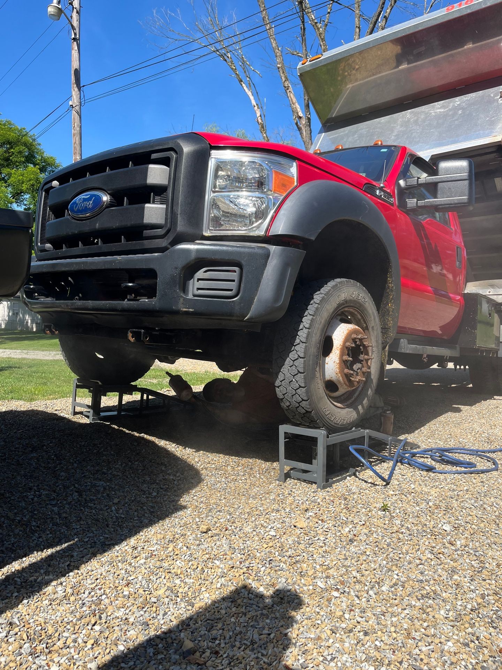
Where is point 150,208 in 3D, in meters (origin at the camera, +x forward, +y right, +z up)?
(2.62, -0.50, 0.63)

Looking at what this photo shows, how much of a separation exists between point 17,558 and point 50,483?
0.79 meters

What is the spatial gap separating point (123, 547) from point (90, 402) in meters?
3.17

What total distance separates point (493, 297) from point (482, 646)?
17.7 feet

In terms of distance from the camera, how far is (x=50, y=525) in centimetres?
238

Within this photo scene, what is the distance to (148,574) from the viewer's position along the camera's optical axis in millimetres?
1984

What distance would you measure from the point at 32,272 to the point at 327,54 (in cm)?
428

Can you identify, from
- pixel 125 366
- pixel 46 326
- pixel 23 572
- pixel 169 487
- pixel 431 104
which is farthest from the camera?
pixel 431 104

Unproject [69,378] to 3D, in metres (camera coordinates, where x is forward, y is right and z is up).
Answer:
(8.57, -2.99, -0.71)

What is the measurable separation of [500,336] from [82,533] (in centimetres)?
545

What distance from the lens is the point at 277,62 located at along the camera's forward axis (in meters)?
14.2

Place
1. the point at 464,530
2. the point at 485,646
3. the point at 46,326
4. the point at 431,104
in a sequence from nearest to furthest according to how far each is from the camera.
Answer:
the point at 485,646, the point at 464,530, the point at 46,326, the point at 431,104

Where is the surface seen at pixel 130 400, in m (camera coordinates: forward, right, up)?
(5.50, -1.27, -0.69)

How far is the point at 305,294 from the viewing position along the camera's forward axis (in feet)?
9.38

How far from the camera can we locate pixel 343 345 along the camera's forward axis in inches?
114

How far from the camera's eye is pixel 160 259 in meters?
2.54

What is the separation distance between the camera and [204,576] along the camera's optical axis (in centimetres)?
199

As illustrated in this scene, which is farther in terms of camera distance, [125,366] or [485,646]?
[125,366]

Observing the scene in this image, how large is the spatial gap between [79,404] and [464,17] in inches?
195

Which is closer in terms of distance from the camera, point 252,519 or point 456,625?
point 456,625

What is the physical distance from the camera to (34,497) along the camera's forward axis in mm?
2668

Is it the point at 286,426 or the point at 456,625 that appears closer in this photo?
the point at 456,625

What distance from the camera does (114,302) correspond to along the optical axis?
274 centimetres
